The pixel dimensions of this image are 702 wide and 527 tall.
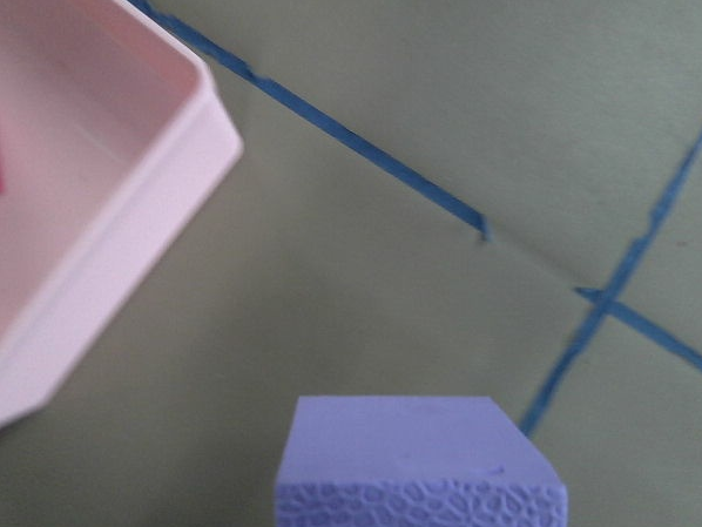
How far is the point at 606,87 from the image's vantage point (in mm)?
350

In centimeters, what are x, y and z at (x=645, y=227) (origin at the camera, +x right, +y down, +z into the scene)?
(18.5, -2.3, 33.9)

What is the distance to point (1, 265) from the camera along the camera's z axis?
374 millimetres

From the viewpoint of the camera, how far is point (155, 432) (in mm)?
357

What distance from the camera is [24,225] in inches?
14.74

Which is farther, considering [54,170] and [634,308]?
[54,170]

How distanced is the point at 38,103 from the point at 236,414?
0.259 meters

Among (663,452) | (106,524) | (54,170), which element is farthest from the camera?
(54,170)

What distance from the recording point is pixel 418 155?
35.8 centimetres

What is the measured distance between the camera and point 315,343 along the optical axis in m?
0.355

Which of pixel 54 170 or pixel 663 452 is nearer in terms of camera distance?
pixel 663 452

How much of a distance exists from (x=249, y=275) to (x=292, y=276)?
29 mm

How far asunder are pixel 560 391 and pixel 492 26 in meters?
0.242

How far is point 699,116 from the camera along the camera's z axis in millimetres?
342

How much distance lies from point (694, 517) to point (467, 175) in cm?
24.9

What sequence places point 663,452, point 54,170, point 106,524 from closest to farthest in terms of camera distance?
point 663,452 < point 106,524 < point 54,170

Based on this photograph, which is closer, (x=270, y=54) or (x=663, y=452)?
(x=663, y=452)

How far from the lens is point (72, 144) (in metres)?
0.377

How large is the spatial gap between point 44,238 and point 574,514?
388mm

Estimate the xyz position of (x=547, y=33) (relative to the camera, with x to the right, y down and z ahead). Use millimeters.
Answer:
(130, -152, 356)

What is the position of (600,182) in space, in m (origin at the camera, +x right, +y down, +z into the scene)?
(0.160, -0.052, 0.345)

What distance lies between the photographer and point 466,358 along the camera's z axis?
344 mm

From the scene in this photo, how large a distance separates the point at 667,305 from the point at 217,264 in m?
0.288
